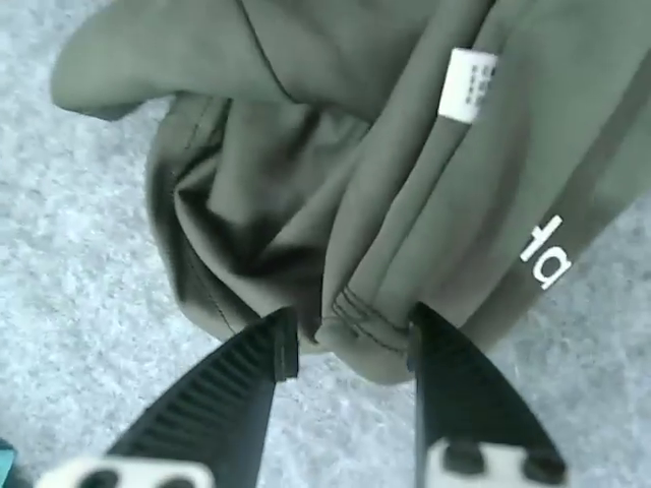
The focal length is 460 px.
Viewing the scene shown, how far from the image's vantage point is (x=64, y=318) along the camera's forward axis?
0.658 ft

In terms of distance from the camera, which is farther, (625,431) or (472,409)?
(625,431)

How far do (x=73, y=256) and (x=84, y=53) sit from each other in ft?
0.293

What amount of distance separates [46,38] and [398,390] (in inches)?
7.79

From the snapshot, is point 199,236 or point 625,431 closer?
point 199,236

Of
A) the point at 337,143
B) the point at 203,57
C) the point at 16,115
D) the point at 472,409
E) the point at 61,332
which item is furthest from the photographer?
the point at 61,332

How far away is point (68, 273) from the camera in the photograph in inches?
7.69

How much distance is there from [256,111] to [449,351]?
0.100 m

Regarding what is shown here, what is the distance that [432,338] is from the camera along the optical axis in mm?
117

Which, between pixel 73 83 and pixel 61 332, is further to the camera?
pixel 61 332

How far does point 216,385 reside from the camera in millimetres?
100

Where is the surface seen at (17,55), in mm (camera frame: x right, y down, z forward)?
(-116, -72, 174)

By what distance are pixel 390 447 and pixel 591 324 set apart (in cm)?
10.1

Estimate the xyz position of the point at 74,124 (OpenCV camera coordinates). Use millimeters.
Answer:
(-97, -47, 179)

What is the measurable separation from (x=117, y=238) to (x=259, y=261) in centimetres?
6.7

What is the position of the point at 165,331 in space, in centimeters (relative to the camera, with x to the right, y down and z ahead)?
(-6.9, 3.8, 20.0)

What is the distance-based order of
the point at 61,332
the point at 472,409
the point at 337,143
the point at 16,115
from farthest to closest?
the point at 61,332 → the point at 16,115 → the point at 337,143 → the point at 472,409

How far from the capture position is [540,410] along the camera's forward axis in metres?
0.199

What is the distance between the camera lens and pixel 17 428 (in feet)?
0.714

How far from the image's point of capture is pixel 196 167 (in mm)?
166

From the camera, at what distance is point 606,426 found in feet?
0.654

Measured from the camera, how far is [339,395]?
0.203 meters

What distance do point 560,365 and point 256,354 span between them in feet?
0.469
